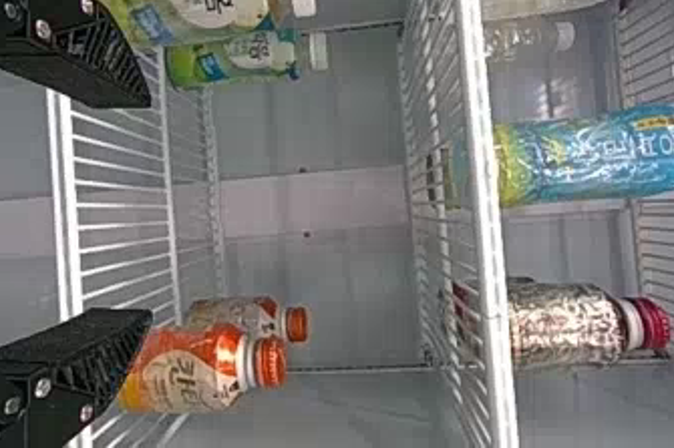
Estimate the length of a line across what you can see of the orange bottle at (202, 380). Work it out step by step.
Actual size: about 6.2 cm
Opposite edges: (199, 329), (204, 411)
Size in pixels = sqrt((204 - 199)^2 + (411 - 329)^2) = 82 px
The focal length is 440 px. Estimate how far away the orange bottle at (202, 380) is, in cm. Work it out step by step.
Distance from the camera = focal length * actual size / size in pixels = 440 * 6.2 / 82 = 33.3 cm
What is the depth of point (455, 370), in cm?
42.8
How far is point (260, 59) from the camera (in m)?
0.47
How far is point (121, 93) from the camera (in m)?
0.16
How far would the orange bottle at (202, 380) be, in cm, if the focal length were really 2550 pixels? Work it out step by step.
Distance from the camera = focal length * actual size / size in pixels = 2550 * 6.2 / 82 = 192.8 cm
